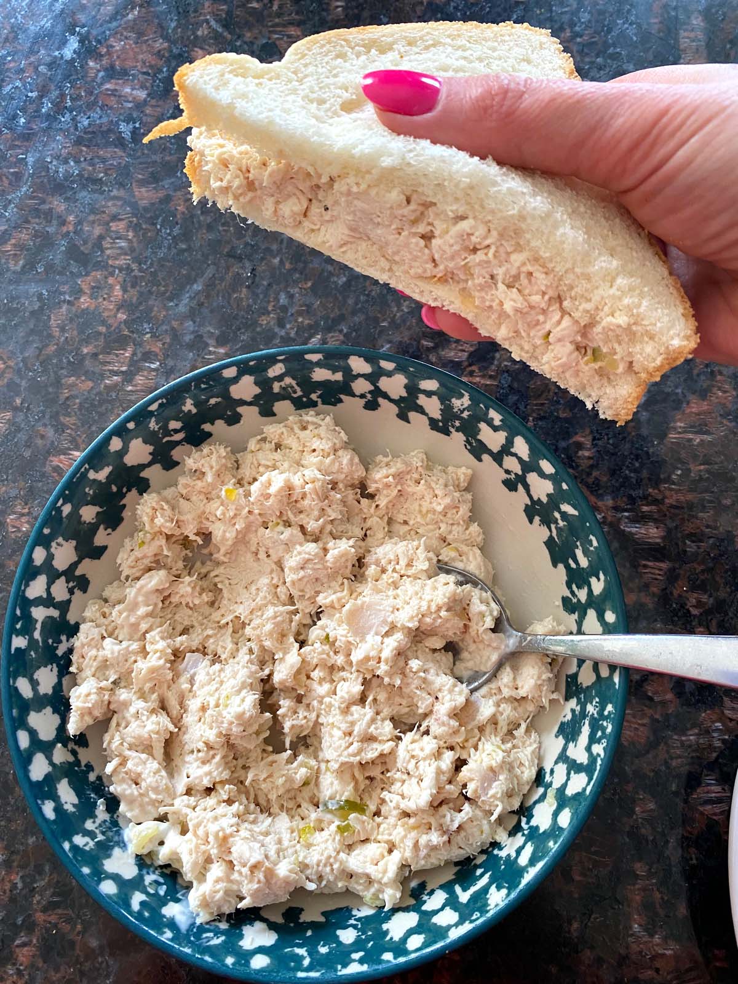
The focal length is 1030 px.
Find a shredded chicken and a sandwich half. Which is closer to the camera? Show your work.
Shredded chicken: at (305, 672), depth ≈ 25.8 cm
Sandwich half: at (437, 204), depth ≈ 22.5 cm
Comparison: 22.5 < 25.8
Closer: sandwich half
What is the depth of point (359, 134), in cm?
22.3
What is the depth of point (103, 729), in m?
0.262
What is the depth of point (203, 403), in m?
0.265
